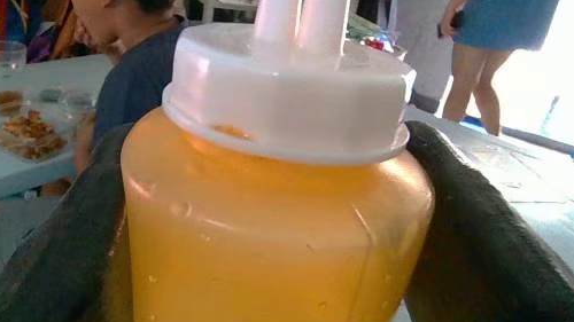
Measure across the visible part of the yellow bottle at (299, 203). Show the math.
Actual size ≈ 4.3 cm
Edges: (128, 203), (432, 203)
Size in pixels = 432 − 128 = 304 px
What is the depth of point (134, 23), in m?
0.788
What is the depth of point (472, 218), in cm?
6.5
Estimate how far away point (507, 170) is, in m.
0.532
